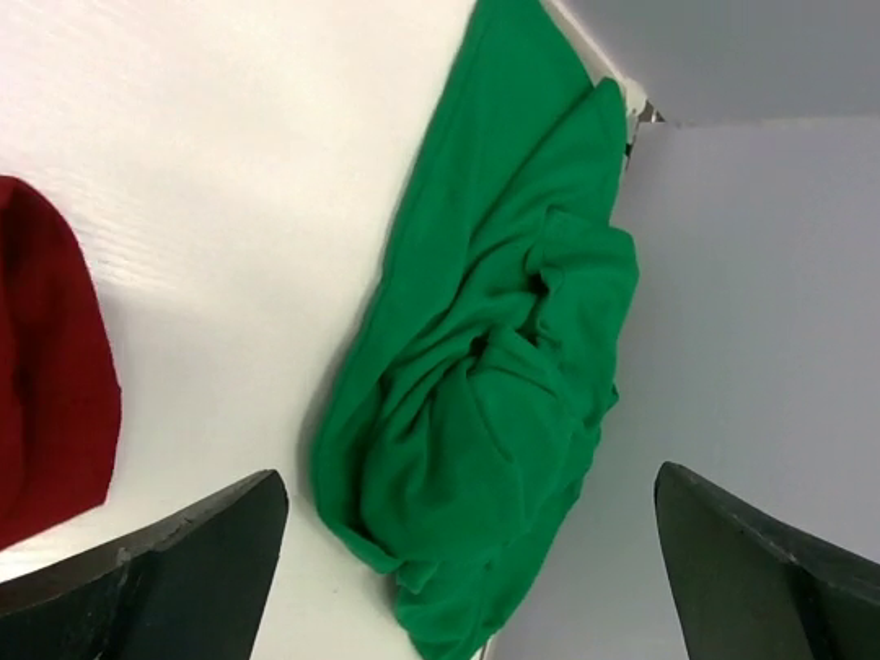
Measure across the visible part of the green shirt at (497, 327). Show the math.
True size ~ 31.3 cm
Edges: (394, 612), (589, 78)
Size in the image = sqrt((589 - 394)**2 + (612 - 78)**2) = 568 px
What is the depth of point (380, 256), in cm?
29.0
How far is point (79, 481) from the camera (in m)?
0.203
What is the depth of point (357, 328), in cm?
29.0
